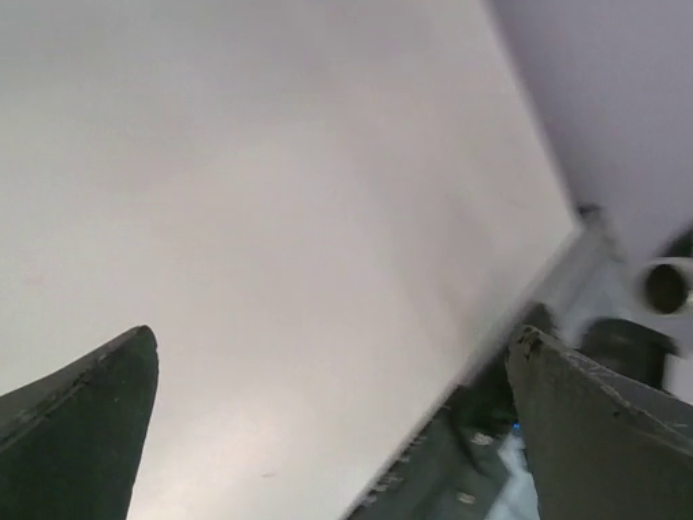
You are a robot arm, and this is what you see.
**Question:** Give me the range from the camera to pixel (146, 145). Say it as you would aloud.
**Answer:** Thirty-eight centimetres.

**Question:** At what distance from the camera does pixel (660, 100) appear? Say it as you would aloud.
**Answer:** Sixty-seven centimetres.

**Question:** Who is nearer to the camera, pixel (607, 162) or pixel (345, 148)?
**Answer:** Pixel (345, 148).

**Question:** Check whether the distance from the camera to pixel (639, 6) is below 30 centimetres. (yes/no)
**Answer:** No.

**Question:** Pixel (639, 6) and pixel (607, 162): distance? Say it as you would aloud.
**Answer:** Eighteen centimetres.

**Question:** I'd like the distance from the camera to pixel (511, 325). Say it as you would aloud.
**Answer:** Sixty-one centimetres.

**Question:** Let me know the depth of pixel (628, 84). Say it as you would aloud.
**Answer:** Sixty-eight centimetres.

